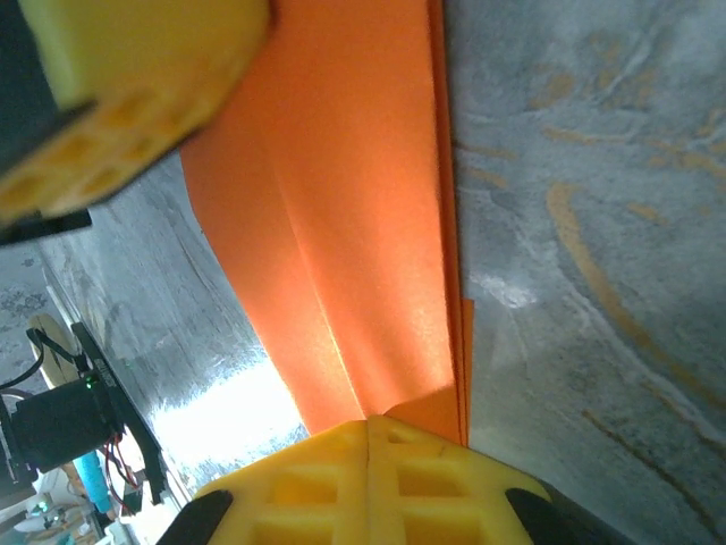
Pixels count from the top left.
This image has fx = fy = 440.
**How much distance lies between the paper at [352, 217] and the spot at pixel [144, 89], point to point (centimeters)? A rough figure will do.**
4 centimeters.

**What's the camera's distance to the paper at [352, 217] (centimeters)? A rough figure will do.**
8 centimeters.

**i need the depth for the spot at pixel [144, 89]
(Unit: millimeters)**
70 millimeters.

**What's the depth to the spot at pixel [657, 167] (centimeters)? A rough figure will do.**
4 centimeters.

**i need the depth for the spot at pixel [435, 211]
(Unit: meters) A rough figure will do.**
0.06 meters.

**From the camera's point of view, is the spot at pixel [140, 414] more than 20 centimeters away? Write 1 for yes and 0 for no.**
1

